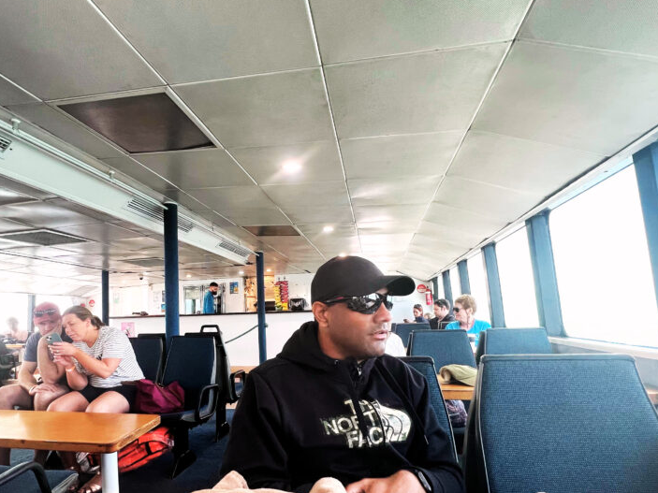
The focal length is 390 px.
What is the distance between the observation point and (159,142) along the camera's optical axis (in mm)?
3303

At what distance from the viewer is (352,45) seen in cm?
227

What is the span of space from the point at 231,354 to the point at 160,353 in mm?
3429

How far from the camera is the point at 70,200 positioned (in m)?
3.71

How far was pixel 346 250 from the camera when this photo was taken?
29.1 feet

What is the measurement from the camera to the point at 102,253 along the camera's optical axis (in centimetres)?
703

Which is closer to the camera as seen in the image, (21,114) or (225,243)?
(21,114)

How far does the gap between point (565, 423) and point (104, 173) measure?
169 inches

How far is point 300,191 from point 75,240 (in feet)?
13.0

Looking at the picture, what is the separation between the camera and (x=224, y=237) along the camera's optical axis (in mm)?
7166

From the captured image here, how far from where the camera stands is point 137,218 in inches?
187

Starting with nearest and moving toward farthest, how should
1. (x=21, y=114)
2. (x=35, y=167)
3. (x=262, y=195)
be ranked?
(x=21, y=114) < (x=35, y=167) < (x=262, y=195)

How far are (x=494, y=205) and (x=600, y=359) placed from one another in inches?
154

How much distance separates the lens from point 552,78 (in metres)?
2.55

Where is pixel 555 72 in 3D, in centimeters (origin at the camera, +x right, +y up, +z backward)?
(123, 95, -250)

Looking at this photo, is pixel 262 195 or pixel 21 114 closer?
pixel 21 114

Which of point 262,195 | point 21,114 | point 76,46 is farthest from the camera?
point 262,195

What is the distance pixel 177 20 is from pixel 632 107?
2743 mm

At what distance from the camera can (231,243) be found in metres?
7.63

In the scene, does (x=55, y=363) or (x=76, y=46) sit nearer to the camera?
(x=76, y=46)

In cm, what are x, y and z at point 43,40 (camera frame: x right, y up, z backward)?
(-154, 109, -199)

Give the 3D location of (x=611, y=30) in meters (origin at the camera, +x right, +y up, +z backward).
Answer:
(1.28, 0.98, -2.14)

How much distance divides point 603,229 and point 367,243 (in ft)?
14.8
